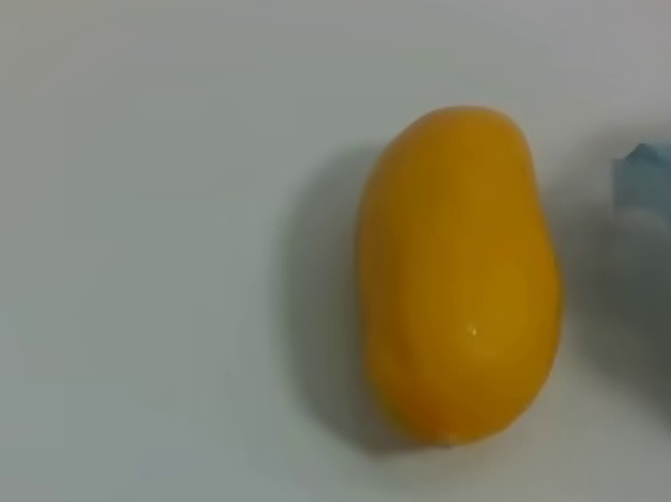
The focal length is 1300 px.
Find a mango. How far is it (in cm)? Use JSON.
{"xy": [457, 274], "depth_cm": 29.5}
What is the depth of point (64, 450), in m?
0.328
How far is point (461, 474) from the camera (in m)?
0.322
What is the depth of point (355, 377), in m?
0.338
